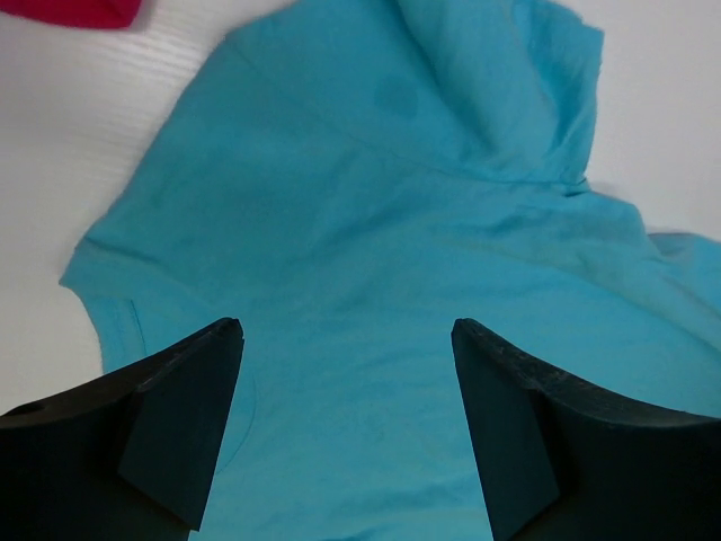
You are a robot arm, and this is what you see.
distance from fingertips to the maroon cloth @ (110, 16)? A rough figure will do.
15 centimeters

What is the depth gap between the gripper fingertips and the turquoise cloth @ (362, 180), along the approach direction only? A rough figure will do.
11 centimeters

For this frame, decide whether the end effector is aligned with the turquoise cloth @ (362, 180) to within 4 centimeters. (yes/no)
yes

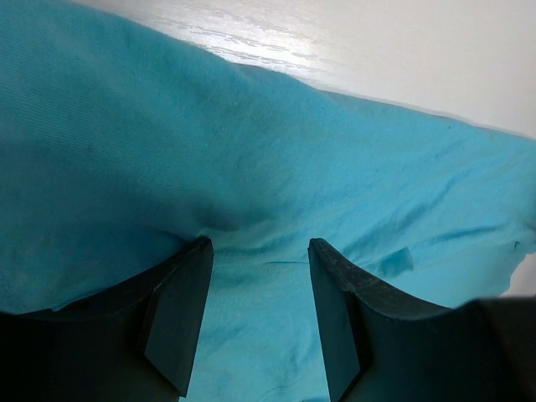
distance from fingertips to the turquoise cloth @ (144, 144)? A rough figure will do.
6 centimeters

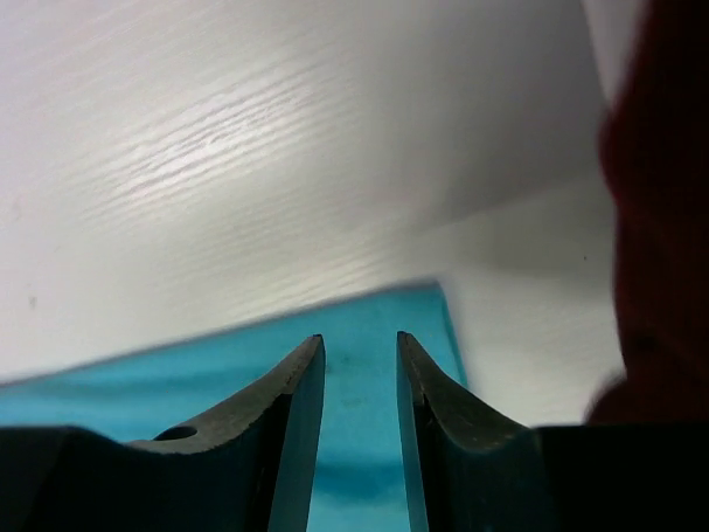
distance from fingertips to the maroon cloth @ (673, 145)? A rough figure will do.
12 centimeters

